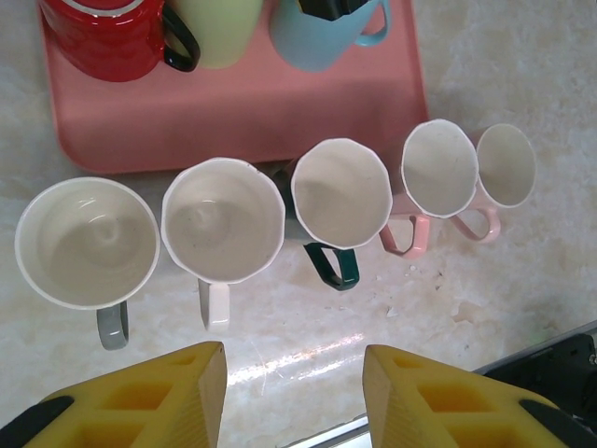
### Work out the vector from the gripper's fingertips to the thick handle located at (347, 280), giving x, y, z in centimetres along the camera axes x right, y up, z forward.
4.3, -0.8, 19.6

